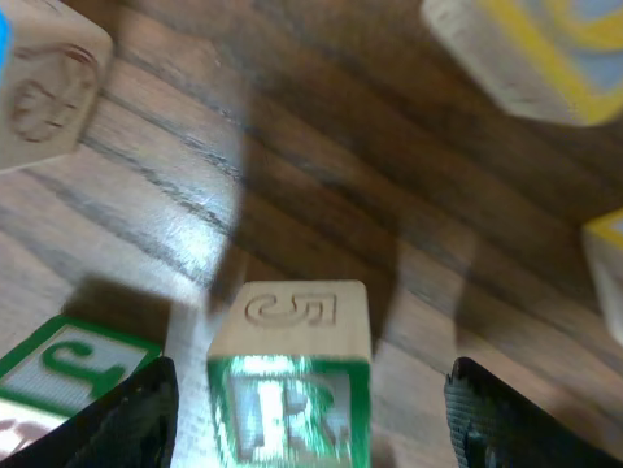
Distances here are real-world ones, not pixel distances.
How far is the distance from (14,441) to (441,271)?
9.9 cm

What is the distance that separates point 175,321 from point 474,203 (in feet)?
0.26

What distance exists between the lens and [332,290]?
97mm

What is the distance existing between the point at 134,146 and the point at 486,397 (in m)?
0.09

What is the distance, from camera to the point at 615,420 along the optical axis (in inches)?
4.28

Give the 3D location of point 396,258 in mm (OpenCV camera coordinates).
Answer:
(20, 6, 99)

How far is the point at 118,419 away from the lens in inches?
2.80

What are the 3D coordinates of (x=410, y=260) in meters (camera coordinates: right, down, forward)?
(0.023, 0.006, 0.099)

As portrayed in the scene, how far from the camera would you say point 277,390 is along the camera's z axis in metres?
0.08

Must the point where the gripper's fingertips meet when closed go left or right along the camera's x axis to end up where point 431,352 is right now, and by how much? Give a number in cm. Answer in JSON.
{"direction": "right", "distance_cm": 3.2}

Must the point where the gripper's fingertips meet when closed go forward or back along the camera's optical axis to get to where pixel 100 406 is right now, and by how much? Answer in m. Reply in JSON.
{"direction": "back", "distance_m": 0.024}

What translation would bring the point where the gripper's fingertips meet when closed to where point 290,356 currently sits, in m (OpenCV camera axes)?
(-0.002, -0.012, -0.020)

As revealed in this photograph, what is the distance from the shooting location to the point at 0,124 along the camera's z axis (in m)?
0.07

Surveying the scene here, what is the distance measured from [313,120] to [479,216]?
42 mm

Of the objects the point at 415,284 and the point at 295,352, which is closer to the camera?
the point at 295,352

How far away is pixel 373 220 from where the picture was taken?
96 millimetres

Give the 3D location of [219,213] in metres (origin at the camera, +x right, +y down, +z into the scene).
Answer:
(-0.021, -0.005, 0.099)

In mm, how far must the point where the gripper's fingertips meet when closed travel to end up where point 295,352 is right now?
23

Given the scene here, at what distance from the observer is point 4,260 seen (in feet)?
0.35

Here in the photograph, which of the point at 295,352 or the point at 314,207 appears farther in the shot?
the point at 314,207

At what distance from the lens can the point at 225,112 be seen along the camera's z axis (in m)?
0.09

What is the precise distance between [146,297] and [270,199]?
0.139 ft

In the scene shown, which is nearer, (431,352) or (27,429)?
(27,429)

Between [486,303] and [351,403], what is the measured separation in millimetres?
45

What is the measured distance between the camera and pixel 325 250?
0.10 meters
